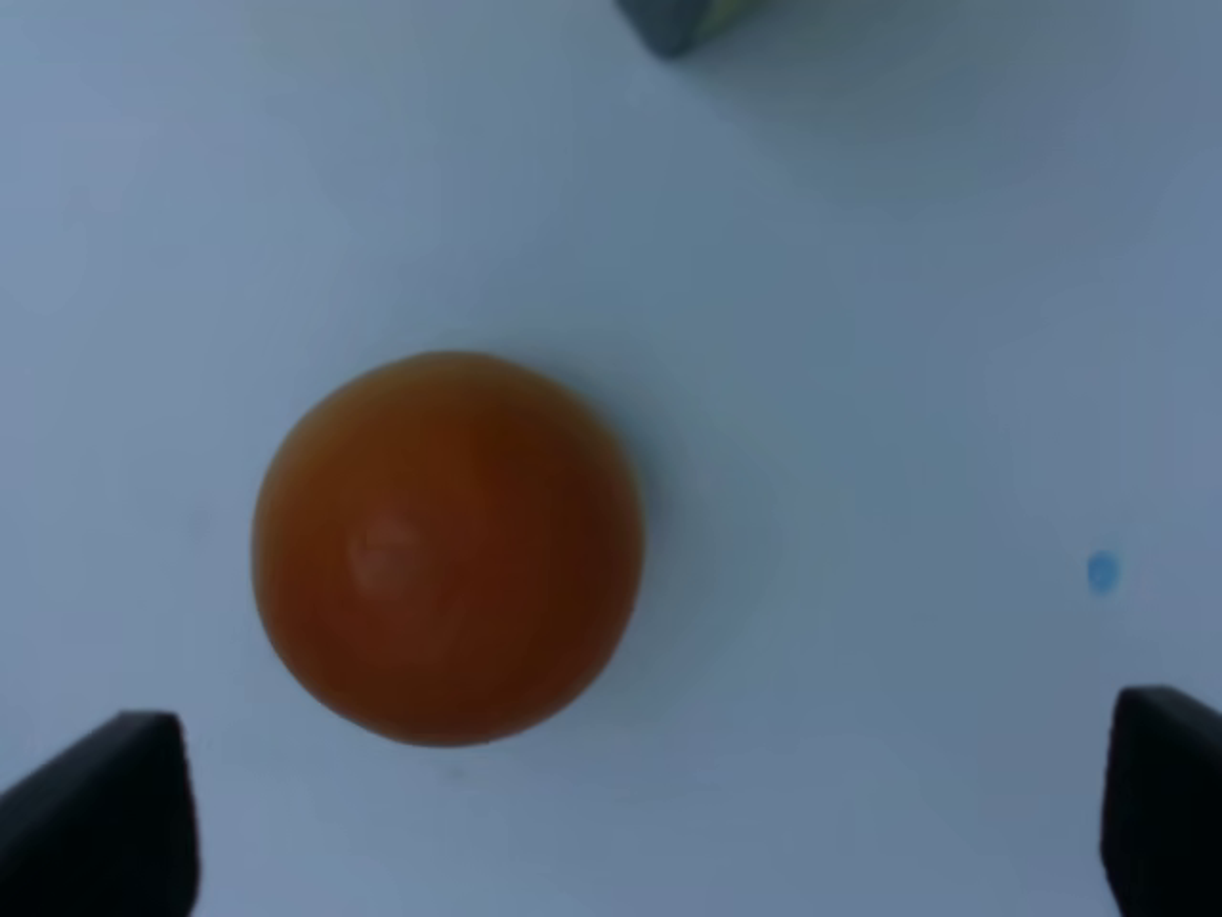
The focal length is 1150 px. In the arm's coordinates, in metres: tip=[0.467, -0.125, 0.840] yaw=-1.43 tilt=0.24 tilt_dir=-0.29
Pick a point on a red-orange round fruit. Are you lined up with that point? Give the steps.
Red-orange round fruit: pixel (451, 533)
Spot straight below the gripper: (594, 588)
Error right in the picture: about -0.023 m
Error up in the picture: about 0.011 m
Picture right, in the arm's axes = (cos(yaw), sin(yaw)) = (cos(-1.43), sin(-1.43)) = (0.140, -0.990)
Picture up, in the arm's axes = (-sin(yaw), cos(yaw)) = (0.990, 0.140)
Move = error right * picture right + error up * picture up = -0.023 * (0.140, -0.990) + 0.011 * (0.990, 0.140) = (0.008, 0.024) m
Goal = tip + move = (0.467, -0.125) + (0.008, 0.024) = (0.475, -0.101) m
Distance to move = sqrt(0.008^2 + 0.024^2) = 0.025 m
Lined up (within 0.02 m)? 0.025 >= 0.02, so no
